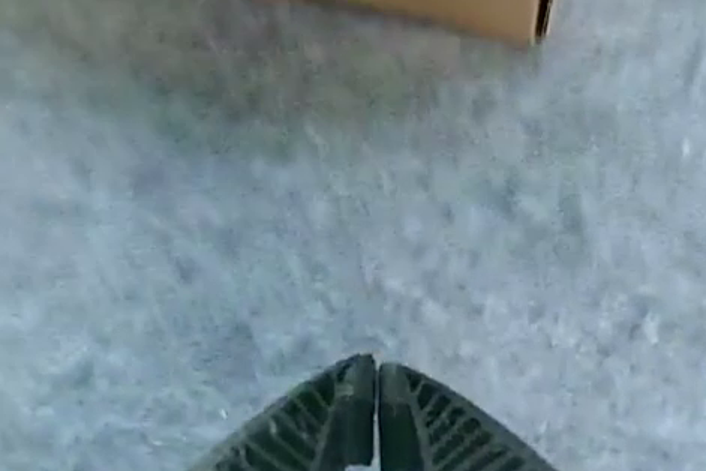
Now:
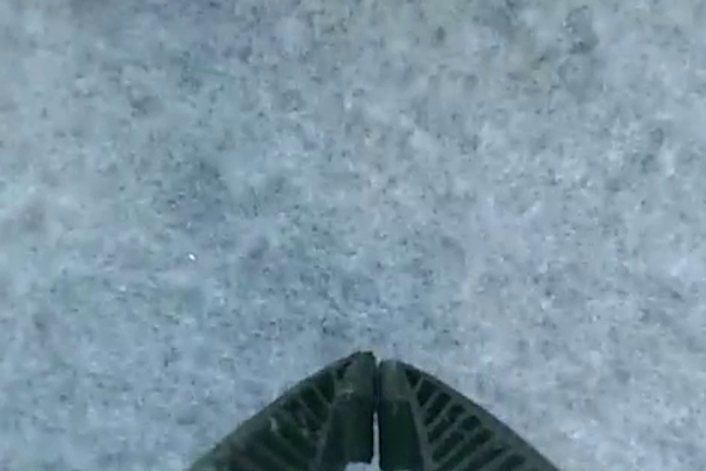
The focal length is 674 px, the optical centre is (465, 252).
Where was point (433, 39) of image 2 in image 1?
[444, 220]
